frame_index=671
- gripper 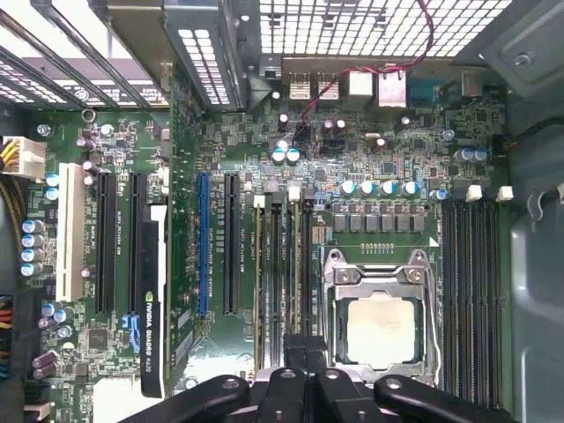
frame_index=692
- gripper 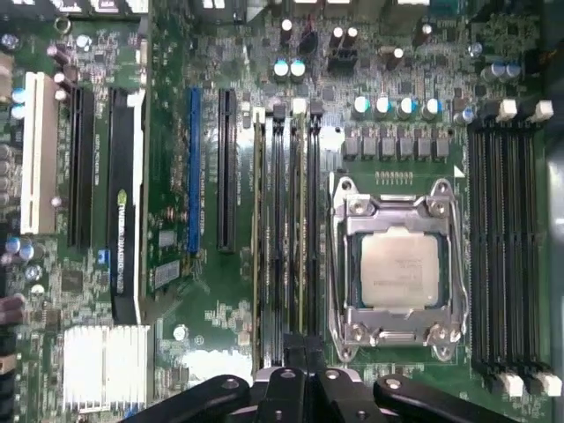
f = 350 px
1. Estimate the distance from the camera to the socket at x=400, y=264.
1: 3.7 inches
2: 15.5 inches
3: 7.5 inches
3
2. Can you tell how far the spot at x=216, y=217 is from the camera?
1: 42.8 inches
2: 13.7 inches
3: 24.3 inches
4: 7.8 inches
4
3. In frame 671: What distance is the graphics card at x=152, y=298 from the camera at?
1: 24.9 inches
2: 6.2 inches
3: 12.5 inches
2
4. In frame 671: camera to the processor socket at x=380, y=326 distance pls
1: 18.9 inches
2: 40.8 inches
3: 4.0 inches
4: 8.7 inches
4
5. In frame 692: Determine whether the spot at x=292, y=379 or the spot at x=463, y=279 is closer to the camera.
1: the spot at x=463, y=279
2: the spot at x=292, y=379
2
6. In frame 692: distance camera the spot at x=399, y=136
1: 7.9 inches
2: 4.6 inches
1
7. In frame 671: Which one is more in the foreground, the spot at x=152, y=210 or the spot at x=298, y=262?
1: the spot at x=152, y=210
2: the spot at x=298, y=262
1
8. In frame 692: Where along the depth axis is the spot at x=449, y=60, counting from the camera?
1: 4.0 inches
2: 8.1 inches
2
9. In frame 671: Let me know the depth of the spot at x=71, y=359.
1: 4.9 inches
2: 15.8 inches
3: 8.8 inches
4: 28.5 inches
3
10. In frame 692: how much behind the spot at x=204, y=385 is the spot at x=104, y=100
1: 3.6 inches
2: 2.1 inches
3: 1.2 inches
1
